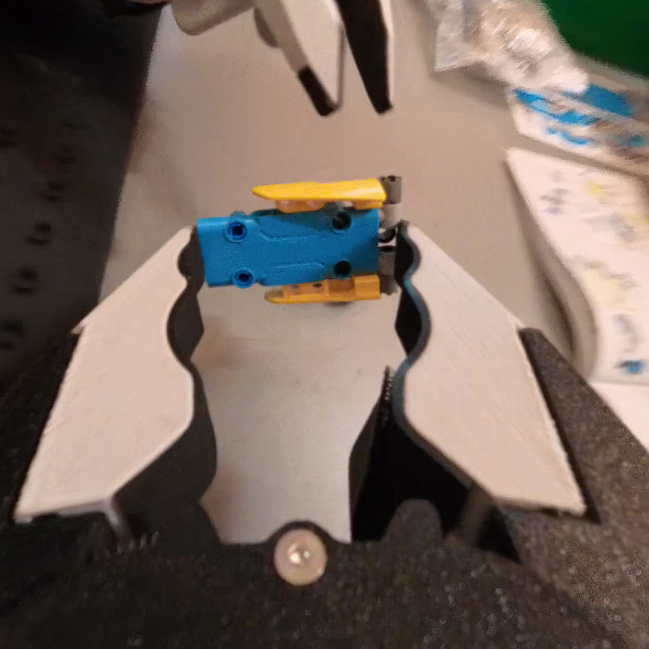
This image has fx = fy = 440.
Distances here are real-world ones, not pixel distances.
Between the point at (159, 281) and the point at (5, 216), the distance is 4.4 in.
Between the point at (572, 0) and the point at (254, 108), the distance is 14.4 in.
Between the point at (634, 493) and the point at (481, 233), the distance is 9.7 in.
Of the point at (159, 281) and the point at (254, 108), the one farther from the camera is the point at (254, 108).
